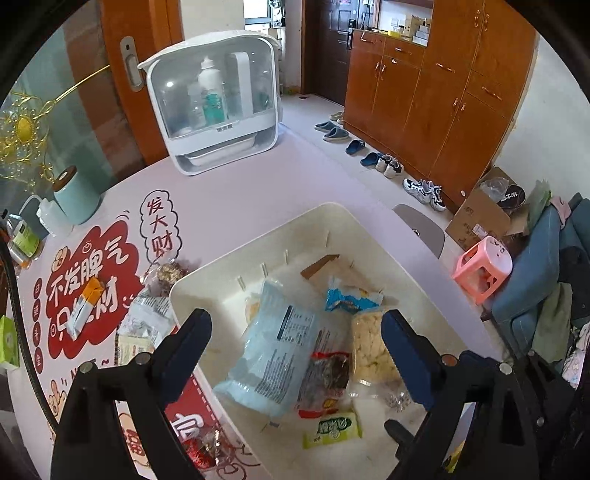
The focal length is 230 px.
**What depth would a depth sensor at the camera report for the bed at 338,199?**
no bed in this image

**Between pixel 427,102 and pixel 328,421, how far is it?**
about 1743 mm

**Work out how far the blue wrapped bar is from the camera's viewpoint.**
about 267 mm

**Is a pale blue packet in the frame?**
yes

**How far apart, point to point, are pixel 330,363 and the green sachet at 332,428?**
about 89 mm

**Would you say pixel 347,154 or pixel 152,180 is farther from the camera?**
pixel 347,154

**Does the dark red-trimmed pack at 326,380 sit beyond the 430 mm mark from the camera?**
no

